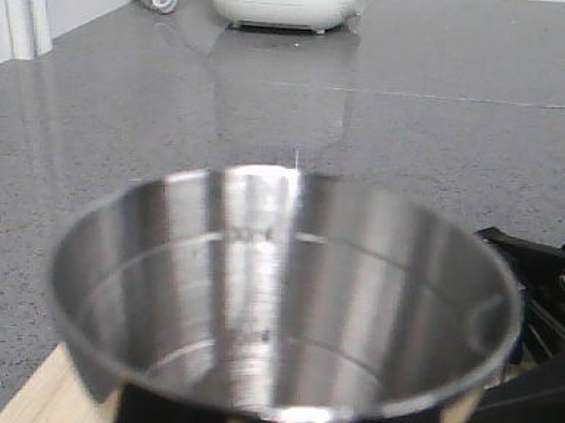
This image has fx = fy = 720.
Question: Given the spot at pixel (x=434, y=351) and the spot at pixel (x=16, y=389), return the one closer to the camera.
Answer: The spot at pixel (x=434, y=351)

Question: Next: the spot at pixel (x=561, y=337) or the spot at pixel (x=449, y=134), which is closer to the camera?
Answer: The spot at pixel (x=561, y=337)

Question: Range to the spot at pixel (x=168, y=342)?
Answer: 109mm

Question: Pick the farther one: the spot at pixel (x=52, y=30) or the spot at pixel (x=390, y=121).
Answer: The spot at pixel (x=52, y=30)

